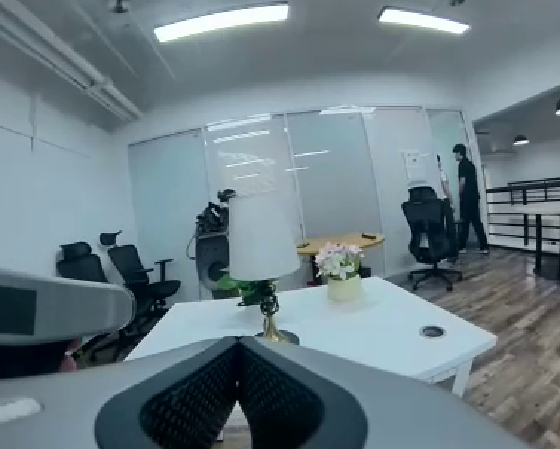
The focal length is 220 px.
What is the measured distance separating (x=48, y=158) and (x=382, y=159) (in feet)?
12.27

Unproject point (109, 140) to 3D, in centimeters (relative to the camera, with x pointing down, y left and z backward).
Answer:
(-114.0, 221.4, -235.4)

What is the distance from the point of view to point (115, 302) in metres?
0.09

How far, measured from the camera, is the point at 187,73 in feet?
8.45

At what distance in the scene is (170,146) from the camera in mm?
2622

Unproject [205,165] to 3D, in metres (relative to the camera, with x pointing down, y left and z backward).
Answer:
(-0.744, 0.916, -2.658)

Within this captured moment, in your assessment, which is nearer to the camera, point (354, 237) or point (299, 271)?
point (354, 237)

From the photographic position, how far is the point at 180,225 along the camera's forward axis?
2.65 metres

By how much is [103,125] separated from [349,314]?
10.967 feet

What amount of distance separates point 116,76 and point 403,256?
461.7 centimetres

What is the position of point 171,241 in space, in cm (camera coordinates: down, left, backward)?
(21.7, 137.3, -263.5)

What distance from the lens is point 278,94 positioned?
2.69 m

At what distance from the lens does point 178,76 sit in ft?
8.42

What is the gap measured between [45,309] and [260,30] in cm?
345.4

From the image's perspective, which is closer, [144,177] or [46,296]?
[46,296]

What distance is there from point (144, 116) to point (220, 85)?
1.12m

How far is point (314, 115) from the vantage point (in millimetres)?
2725

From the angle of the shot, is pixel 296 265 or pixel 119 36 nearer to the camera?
pixel 296 265

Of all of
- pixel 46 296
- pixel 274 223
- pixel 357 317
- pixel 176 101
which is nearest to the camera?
pixel 46 296

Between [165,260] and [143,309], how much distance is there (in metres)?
0.99

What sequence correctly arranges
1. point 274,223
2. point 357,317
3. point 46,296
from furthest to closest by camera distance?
point 357,317, point 274,223, point 46,296

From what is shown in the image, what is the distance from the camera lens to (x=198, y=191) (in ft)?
8.74

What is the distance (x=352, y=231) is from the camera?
2.79m
